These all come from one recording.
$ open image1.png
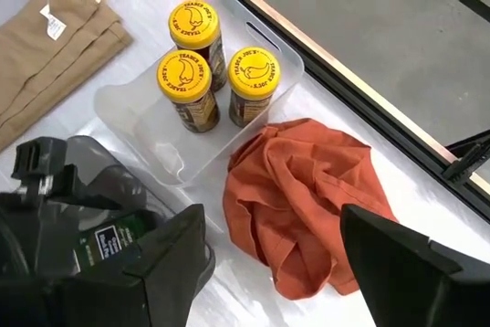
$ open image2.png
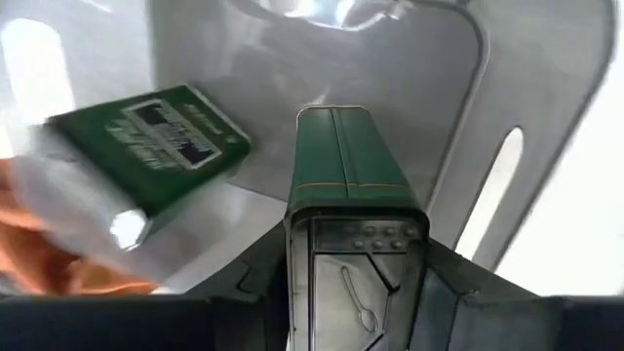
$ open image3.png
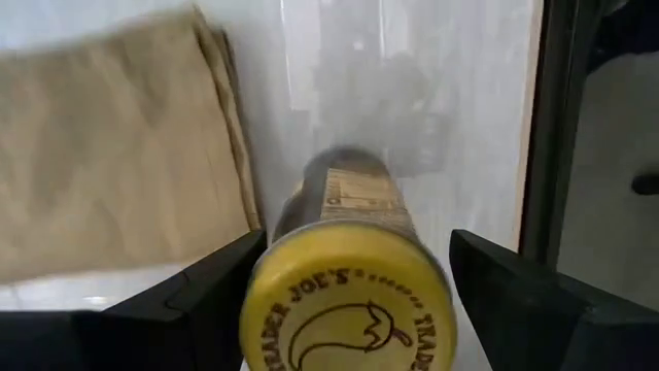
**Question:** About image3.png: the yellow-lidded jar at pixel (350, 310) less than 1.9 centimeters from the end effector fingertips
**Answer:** No

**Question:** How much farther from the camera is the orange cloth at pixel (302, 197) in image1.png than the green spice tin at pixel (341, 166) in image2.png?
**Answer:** 20.2 centimeters

